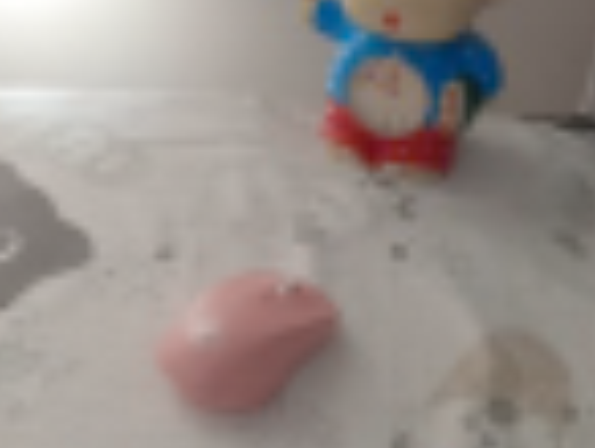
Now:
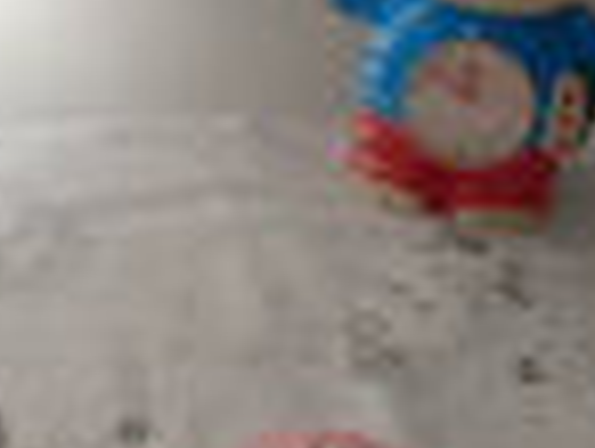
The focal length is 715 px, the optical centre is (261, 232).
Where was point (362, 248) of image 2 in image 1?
[315, 179]
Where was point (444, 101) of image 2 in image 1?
[377, 94]
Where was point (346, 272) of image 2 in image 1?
[302, 191]
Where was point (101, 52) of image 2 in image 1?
[165, 44]
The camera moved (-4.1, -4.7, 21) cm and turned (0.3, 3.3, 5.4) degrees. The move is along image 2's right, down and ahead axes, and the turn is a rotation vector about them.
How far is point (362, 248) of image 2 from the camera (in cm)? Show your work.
In image 1: (315, 179)
Lens distortion: small
Without the rotation = (315, 179) rotated by (-0.3, -3.3, -5.4) degrees = (269, 180)
Disparity in x = 269 - 362 = -93 px
Pixels from centre = 269 - 261 = 8 px
Depth = (focal length × move right - pixels from centre × move ahead) / disparity = (715 × (-4.1) - 8 × 21) / (-93) = (-2931.5 - 168) / (-93) = -3099.5 / (-93) = 33.3 cm
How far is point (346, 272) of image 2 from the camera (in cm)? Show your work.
In image 1: (302, 191)
Lens distortion: small
Without the rotation = (302, 191) rotated by (-0.3, -3.3, -5.4) degrees = (257, 193)
Disparity in x = 257 - 346 = -89 px
Pixels from centre = 257 - 261 = -4 px
Depth = (focal length × move right - pixels from centre × move ahead) / disparity = (715 × (-4.1) - (-4) × 21) / (-89) = (-2931.5 - (-84)) / (-89) = -2847.5 / (-89) = 32.0 cm
